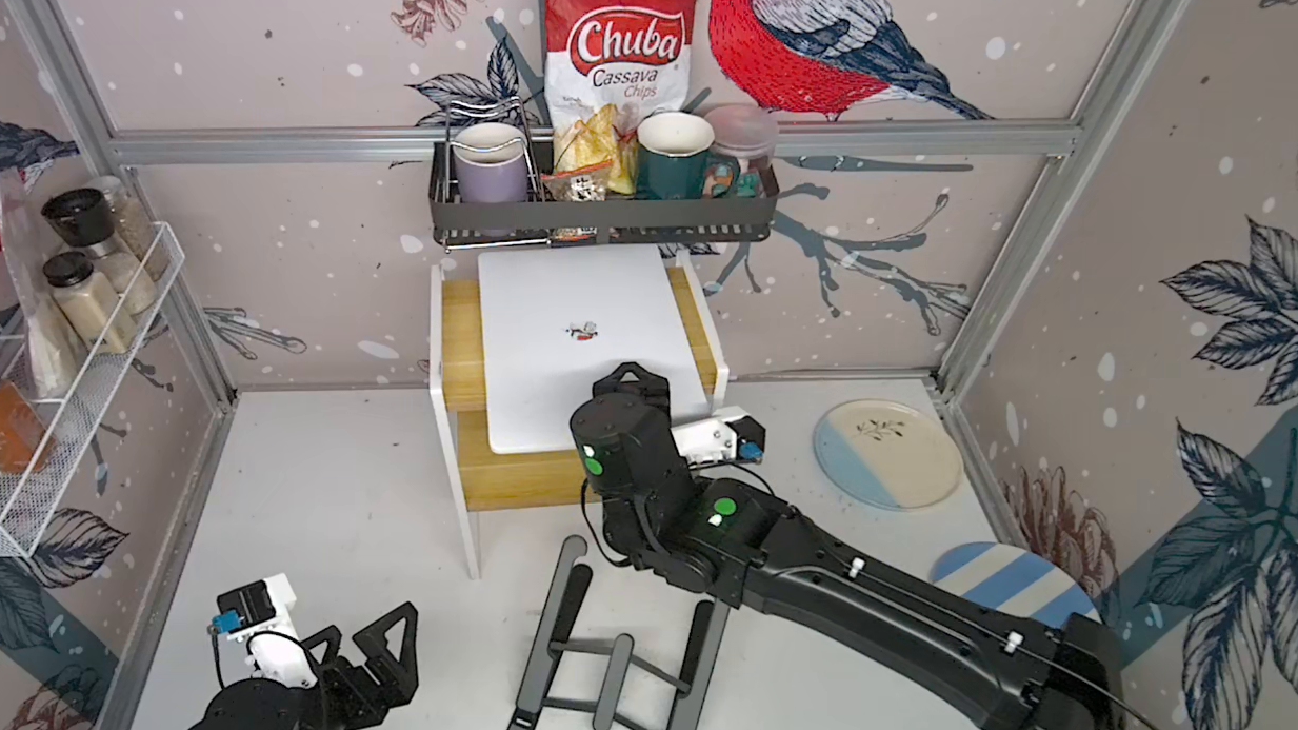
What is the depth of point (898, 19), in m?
0.875
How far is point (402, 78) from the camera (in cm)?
92.0
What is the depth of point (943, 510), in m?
1.079
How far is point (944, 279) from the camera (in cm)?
117.5
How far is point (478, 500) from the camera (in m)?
0.892
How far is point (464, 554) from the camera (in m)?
0.955
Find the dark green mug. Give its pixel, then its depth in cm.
(674, 153), 81.2 cm
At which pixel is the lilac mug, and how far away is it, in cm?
(490, 157), 82.2 cm
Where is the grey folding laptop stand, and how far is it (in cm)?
(603, 678), 86.3 cm
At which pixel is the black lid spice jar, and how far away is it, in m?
(84, 218), 0.791 m
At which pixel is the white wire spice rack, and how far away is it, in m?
(15, 469), 0.665 m
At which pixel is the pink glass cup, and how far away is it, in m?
(747, 133), 0.861 m
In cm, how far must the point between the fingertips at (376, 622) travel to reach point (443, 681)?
25.6
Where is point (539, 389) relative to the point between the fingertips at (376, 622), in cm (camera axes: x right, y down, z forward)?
14.6, -21.4, 6.2
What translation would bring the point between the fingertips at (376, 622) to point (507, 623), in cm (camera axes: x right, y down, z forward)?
10.4, 6.5, 27.8
